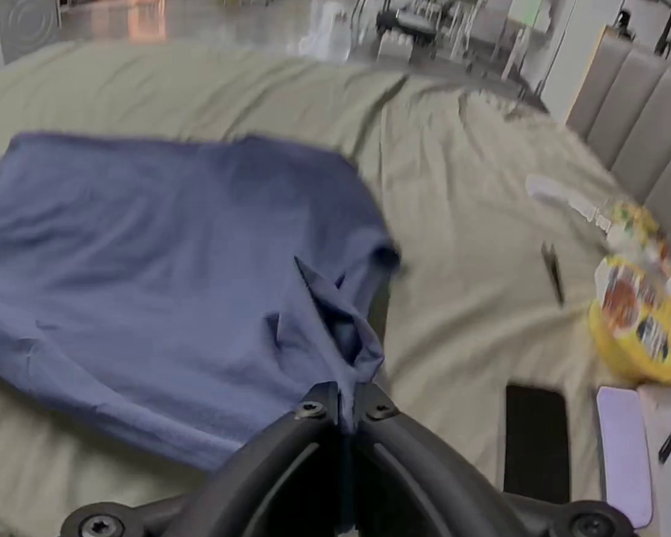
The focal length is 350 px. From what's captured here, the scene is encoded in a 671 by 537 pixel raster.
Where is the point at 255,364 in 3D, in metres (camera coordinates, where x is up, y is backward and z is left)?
(-0.074, -0.257, 0.061)

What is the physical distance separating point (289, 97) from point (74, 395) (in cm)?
63.4

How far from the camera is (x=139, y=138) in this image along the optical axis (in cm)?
46.7

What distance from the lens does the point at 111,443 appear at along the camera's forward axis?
0.207 metres

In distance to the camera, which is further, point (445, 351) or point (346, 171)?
point (346, 171)

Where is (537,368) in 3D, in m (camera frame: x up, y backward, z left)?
(-0.108, -0.313, -0.208)

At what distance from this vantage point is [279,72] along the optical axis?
747 mm

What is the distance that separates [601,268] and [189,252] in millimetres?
491

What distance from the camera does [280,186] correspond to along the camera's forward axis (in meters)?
0.407

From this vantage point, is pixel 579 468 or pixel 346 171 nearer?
pixel 579 468

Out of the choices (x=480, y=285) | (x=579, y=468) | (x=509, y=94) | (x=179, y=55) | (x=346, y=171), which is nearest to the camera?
(x=579, y=468)

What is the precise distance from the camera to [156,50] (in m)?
0.812

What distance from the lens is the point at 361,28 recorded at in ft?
12.476

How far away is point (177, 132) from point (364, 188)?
32.3 centimetres

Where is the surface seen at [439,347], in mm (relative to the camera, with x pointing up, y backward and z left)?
(-77, -318, -99)

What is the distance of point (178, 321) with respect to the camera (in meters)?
0.286

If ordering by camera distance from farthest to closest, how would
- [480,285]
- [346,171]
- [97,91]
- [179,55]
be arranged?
[179,55]
[97,91]
[346,171]
[480,285]

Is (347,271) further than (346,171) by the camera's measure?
No

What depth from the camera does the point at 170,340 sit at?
10.62 inches

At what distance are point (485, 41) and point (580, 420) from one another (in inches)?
230.24

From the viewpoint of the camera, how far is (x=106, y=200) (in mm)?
370

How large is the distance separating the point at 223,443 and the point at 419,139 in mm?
581

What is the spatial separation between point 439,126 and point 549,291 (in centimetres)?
43.4
